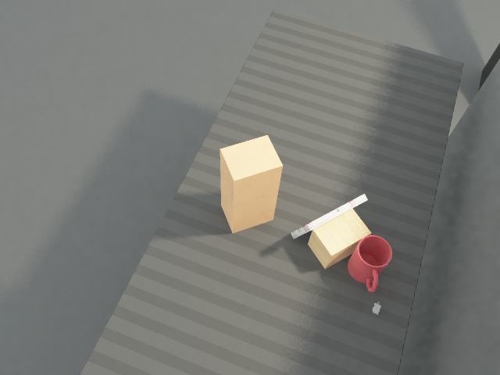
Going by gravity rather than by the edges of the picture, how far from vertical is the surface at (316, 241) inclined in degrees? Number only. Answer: 1
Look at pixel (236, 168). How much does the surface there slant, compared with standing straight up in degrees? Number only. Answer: 90
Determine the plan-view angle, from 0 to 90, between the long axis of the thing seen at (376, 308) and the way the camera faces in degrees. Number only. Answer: 23
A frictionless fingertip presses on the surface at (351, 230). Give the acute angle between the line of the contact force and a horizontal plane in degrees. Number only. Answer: 90
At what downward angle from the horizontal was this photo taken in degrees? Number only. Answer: 60
